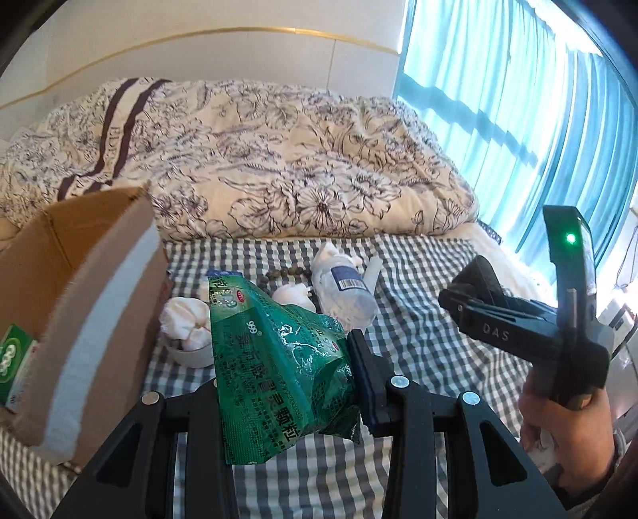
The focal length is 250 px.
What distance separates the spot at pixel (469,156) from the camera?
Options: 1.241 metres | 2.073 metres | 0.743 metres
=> 1.241 metres
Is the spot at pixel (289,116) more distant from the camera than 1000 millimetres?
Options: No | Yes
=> No
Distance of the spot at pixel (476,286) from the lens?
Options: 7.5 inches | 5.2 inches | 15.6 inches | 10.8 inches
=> 7.5 inches
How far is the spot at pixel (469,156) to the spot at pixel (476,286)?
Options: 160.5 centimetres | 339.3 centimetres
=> 160.5 centimetres
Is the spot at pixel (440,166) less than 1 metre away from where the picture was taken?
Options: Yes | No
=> Yes
